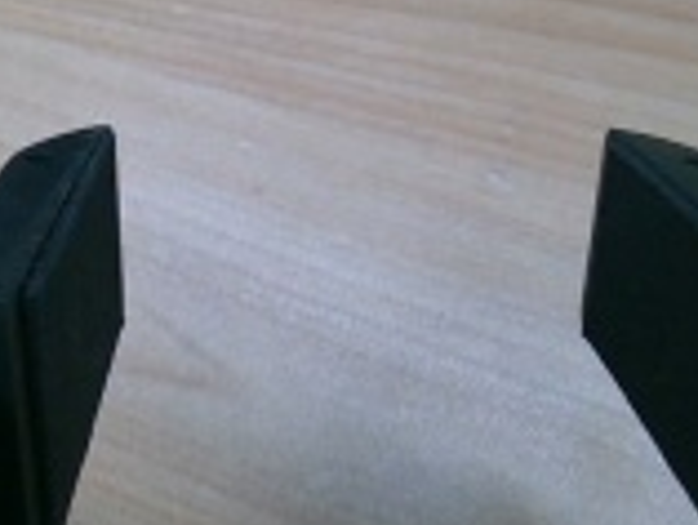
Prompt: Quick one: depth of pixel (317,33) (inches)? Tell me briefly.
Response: I'd say 6.8 inches.

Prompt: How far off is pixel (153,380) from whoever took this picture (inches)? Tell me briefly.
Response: About 5.4 inches.

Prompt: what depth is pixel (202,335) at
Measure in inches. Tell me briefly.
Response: 5.6 inches from the camera.

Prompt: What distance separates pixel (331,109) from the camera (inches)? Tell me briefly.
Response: It's about 6.4 inches away.

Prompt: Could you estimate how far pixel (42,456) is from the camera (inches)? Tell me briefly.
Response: The depth is 2.9 inches.

